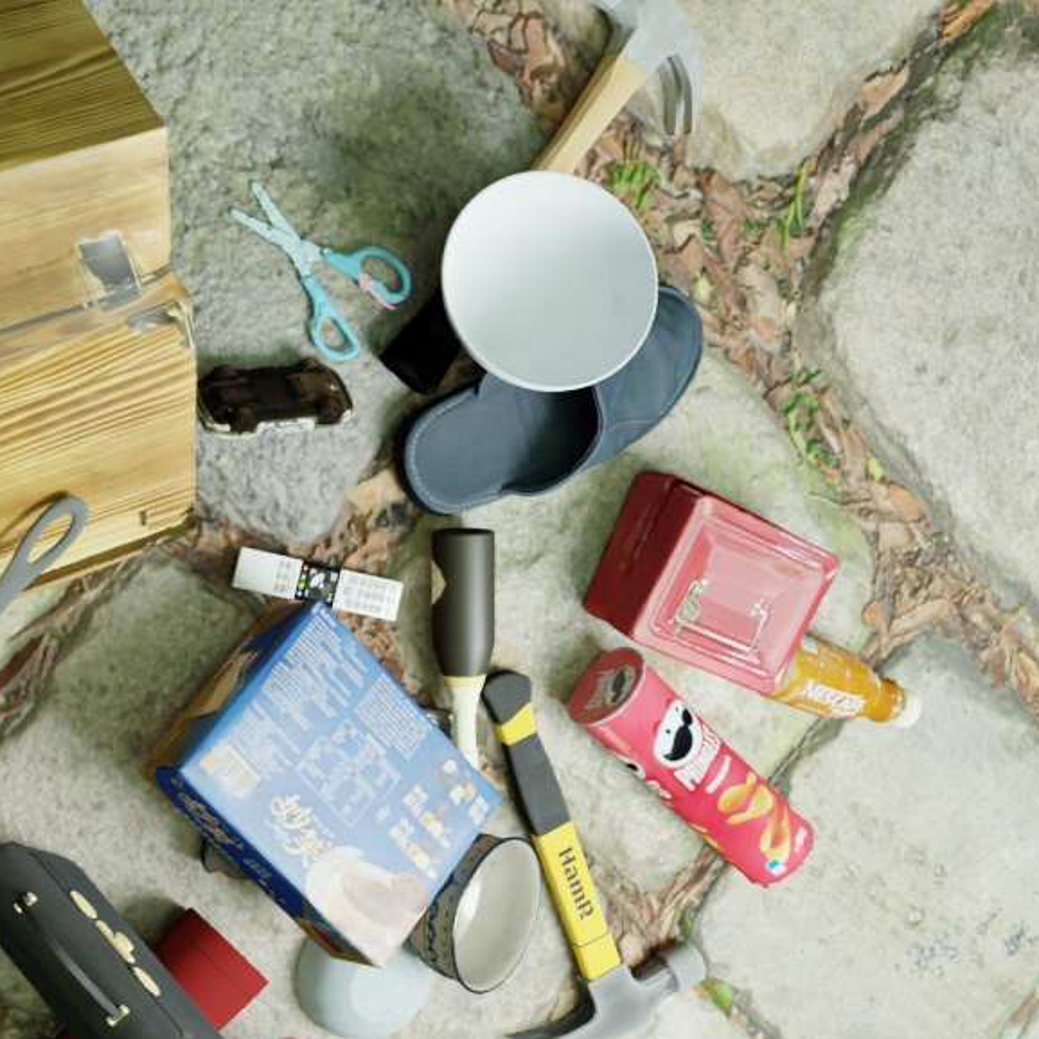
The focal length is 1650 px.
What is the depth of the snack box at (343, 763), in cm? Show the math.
Edges: (215, 670), (443, 887)
Physical size across the view: about 21.3 cm
Size in pixels = sqrt((443 - 215)^2 + (887 - 670)^2) = 315 px
Depth = focal length * physical size / size in pixels = 1650 * 21.3 / 315 = 111.6 cm
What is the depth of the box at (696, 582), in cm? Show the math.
Edges: (609, 537), (808, 632)
Physical size across the view: about 16.8 cm
Size in pixels = sqrt((808 - 609)^2 + (632 - 537)^2) = 221 px
Depth = focal length * physical size / size in pixels = 1650 * 16.8 / 221 = 125.4 cm
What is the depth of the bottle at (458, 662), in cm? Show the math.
Edges: (466, 527), (466, 759)
Physical size across the view: about 16.7 cm
Size in pixels = 759 - 527 = 232 px
Depth = focal length * physical size / size in pixels = 1650 * 16.7 / 232 = 118.8 cm
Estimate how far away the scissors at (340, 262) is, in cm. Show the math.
Edges: (251, 181), (400, 304)
Physical size across the view: about 13.0 cm
Size in pixels = sqrt((400 - 251)^2 + (304 - 181)^2) = 193 px
Depth = focal length * physical size / size in pixels = 1650 * 13.0 / 193 = 111.1 cm
